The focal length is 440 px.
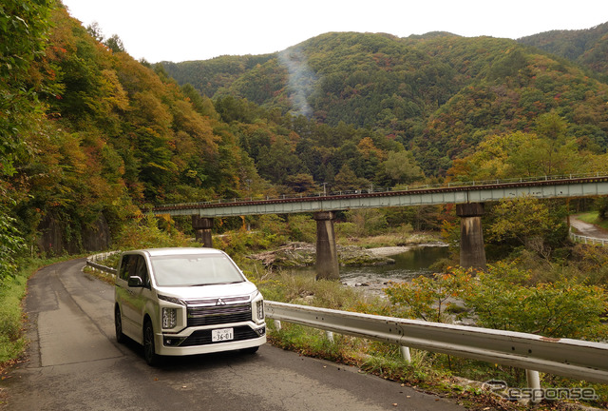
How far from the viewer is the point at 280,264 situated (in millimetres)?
59219

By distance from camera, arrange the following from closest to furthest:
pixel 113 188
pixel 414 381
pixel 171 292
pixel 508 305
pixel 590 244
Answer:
pixel 414 381 → pixel 171 292 → pixel 508 305 → pixel 590 244 → pixel 113 188

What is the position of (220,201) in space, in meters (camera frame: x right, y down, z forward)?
(-13.71, -0.71, 72.94)

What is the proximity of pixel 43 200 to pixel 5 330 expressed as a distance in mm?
30232

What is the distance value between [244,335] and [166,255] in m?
2.41

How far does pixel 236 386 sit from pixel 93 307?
12.1m

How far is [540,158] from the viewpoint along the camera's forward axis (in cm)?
5375

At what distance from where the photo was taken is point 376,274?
46.1 m

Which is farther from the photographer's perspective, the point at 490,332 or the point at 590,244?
the point at 590,244

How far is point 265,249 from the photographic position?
230 ft

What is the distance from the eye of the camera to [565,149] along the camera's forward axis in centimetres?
5572

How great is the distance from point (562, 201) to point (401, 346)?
48.5 metres

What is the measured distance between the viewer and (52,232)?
4169 centimetres

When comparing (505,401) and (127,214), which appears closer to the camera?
(505,401)

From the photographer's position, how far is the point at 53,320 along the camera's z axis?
1408 cm

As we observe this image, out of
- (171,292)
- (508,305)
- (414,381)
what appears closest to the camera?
(414,381)

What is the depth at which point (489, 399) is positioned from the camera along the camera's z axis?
5.26 m

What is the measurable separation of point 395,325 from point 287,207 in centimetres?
4732

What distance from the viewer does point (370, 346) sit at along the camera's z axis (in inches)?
333

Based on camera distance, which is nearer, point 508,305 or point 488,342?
point 488,342

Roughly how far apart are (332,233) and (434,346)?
42630mm

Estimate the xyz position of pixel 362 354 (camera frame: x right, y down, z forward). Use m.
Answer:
(1.02, 2.61, 7.75)

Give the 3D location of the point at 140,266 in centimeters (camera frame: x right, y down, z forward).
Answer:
(-335, 125, 905)
